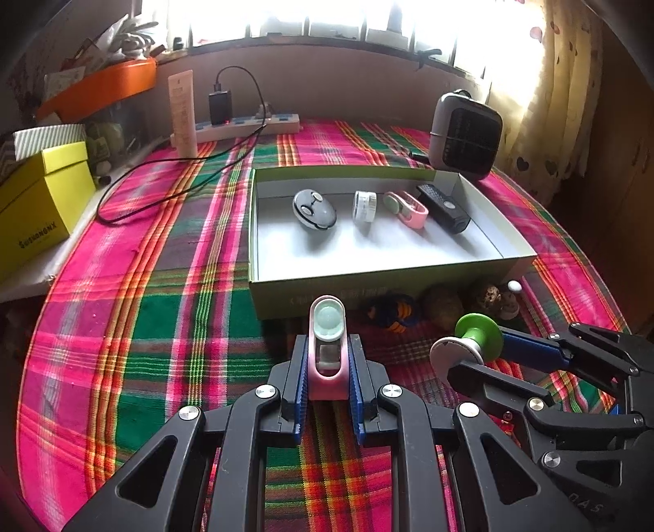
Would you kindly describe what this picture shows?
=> Black gripper jaws hold a small pink and pale green object over a table with a colourful plaid cloth, where a shallow box holds several small items, with a yellow box to the left and a bright window behind.
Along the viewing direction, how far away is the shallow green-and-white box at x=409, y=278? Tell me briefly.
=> Looking through the camera, the shallow green-and-white box at x=409, y=278 is about 5.8 inches away.
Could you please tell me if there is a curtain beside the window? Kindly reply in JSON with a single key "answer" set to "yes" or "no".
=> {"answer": "yes"}
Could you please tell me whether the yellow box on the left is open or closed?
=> The yellow box is closed, with its lid on.
